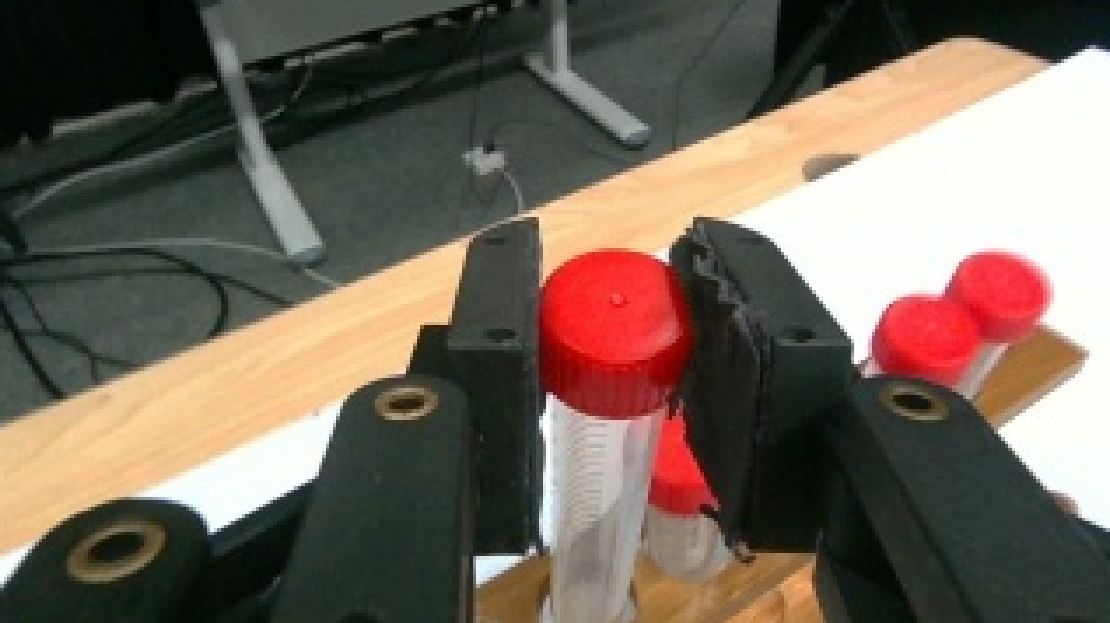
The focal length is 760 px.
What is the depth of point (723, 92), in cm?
181.3
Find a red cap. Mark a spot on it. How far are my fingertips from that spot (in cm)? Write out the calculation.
Where the fingertips would meet: at (607, 310), depth: about 11.4 cm
Red cap: at (618, 323), depth: about 8.3 cm
Ahead = object depth - fingertip depth = 8.3 - 11.4 = -3.1 cm
Right of the fingertips: about -0.1 cm
Down from the fingertips: about -0.1 cm
Distance = sqrt(ahead^2 + right^2 + down^2) = sqrt((-3.1)^2 + (-0.1)^2 + (-0.1)^2) = 3.1 cm
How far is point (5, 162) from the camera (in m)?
1.77
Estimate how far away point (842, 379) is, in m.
0.07
